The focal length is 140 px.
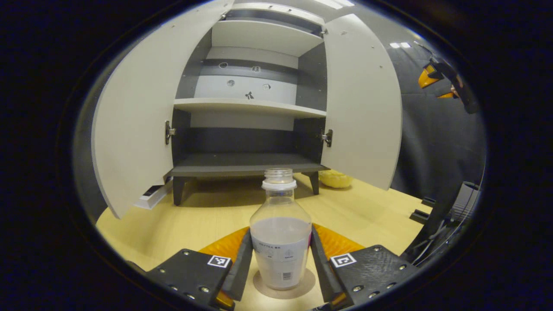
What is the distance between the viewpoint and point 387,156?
0.24m

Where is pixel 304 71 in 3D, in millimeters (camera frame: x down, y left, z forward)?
(-495, -139, 559)

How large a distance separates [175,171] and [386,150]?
511 mm

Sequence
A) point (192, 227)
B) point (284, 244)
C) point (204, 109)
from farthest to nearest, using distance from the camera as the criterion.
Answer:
point (204, 109), point (192, 227), point (284, 244)

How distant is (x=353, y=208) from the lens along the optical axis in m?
0.38

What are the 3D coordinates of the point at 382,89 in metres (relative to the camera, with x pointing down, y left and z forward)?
(-0.191, -0.258, 0.222)

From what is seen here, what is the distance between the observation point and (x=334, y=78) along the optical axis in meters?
0.38

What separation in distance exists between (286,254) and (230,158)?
1.377ft

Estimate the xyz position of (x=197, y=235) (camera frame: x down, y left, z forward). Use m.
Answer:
(0.196, 0.177, 0.222)

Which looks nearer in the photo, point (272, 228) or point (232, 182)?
point (272, 228)

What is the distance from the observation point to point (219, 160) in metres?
0.42

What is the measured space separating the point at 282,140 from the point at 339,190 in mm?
370

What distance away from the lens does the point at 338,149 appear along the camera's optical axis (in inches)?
15.32

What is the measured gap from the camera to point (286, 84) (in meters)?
0.62

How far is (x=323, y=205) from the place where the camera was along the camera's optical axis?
41.4 centimetres

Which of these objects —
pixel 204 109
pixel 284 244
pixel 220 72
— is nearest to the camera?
pixel 284 244

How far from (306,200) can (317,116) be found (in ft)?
1.10

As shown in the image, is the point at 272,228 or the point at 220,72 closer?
the point at 272,228

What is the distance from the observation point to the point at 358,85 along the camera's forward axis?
11.44 inches

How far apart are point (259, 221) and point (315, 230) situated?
2.41 inches

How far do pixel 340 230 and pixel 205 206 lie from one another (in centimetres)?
37.9

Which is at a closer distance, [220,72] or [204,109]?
[204,109]

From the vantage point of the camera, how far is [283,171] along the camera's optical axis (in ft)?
0.42
